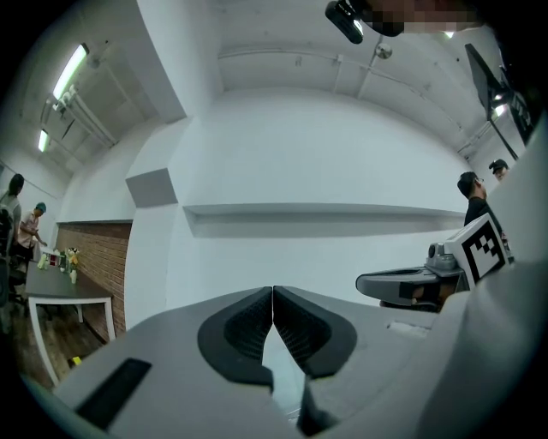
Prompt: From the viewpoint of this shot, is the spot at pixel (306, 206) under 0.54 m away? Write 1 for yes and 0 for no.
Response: 0

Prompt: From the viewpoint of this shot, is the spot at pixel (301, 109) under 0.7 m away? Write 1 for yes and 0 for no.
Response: 0

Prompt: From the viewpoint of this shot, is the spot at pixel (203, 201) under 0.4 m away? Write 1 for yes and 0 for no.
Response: 0

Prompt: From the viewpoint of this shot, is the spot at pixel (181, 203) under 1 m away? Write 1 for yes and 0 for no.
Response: 1

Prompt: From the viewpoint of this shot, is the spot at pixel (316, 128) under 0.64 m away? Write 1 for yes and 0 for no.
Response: 0

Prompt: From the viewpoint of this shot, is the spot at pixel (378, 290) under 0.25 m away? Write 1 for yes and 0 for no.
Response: 1

